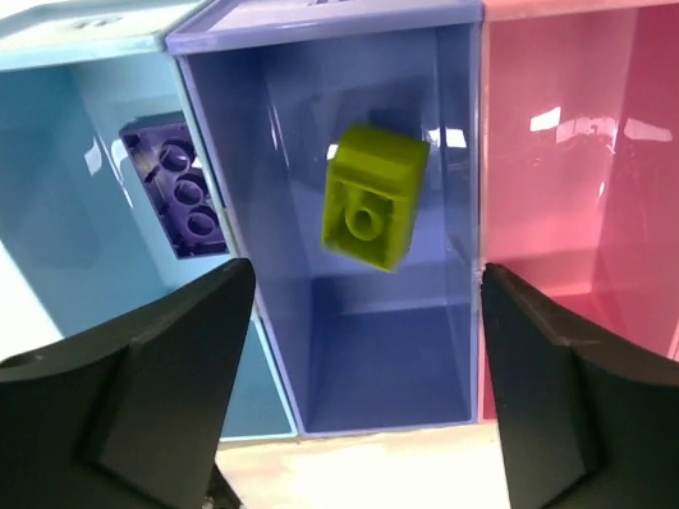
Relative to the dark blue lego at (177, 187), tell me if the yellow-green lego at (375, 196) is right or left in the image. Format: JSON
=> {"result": "right"}
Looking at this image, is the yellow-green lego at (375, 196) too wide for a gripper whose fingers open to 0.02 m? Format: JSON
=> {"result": true}
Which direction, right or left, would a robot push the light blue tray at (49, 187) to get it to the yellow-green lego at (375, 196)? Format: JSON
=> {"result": "right"}
